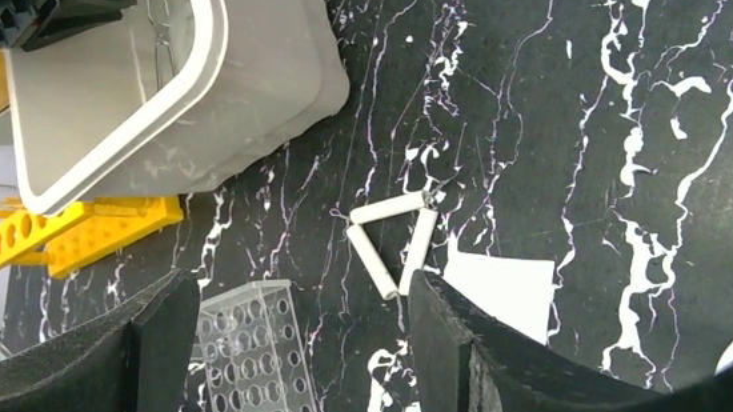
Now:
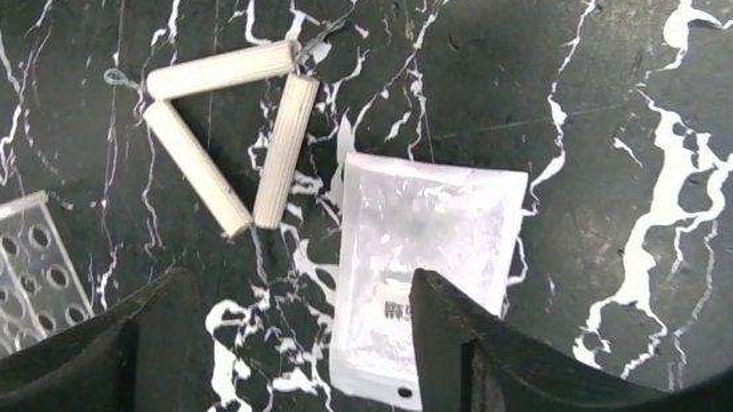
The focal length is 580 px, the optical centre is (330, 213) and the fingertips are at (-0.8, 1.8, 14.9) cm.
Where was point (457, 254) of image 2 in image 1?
[515, 312]
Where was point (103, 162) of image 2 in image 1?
[323, 262]
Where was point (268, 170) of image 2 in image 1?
[408, 260]
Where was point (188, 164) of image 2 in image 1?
[366, 258]
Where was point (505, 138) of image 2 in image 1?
[540, 240]
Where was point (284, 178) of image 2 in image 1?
[417, 265]
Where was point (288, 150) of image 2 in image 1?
[419, 249]
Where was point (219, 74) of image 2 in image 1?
[387, 209]
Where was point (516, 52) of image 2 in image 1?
[541, 192]
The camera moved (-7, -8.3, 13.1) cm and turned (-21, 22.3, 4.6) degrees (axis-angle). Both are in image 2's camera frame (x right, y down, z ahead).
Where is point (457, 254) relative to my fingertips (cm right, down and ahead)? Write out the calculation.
Match in image 1: (515, 312)
Lens distortion: small
Corrected for the turn = (515, 312) rotated by (21, -22.3, -4.6) degrees = (280, 89)
Parallax in x = 280 - 457 = -177 px
Pixels from centre = 280 - 330 = -50 px
Depth = (focal length × move right - pixels from centre × move ahead) / parallax = (580 × (-7) - (-50) × 13.1) / (-177) = (-4060 - (-655)) / (-177) = -3405 / (-177) = 19.2 cm
Right of the camera = (x - centre x) × depth / focal length = (457 - 330) × 19.2 / 580 = 4.2 cm
Down from the camera = (y - centre y) × depth / focal length = (254 - 213) × 19.2 / 580 = 1.4 cm
Offset = (right, down, depth) - fingertips = (4.2, 1.4, 19.2) - (-0.8, 1.8, 14.9) = (5.0, -0.4, 4.3) cm
If I closed now, would that point be between the fingertips? no
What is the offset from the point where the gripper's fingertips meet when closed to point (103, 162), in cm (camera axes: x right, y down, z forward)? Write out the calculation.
Match in image 1: (323, 262)
Lens distortion: small
Corrected for the turn = (323, 262) rotated by (21, -22.3, -4.6) degrees = (71, 47)
Parallax in y = 47 - 162 = -115 px
Pixels from centre = 47 - 213 = -166 px
Depth = (focal length × move down - pixels from centre × move ahead) / parallax = (580 × (-8.3) - (-166) × 13.1) / (-115) = (-4814 - (-2174.6)) / (-115) = -2639.4 / (-115) = 23.0 cm
Right of the camera = (x - centre x) × depth / focal length = (103 - 330) × 23.0 / 580 = -9.0 cm
Down from the camera = (y - centre y) × depth / focal length = (162 - 213) × 23.0 / 580 = -2.0 cm
Offset = (right, down, depth) - fingertips = (-9.0, -2.0, 23.0) - (-0.8, 1.8, 14.9) = (-8.2, -3.8, 8.1) cm
If I closed now, would that point be between the fingertips? no
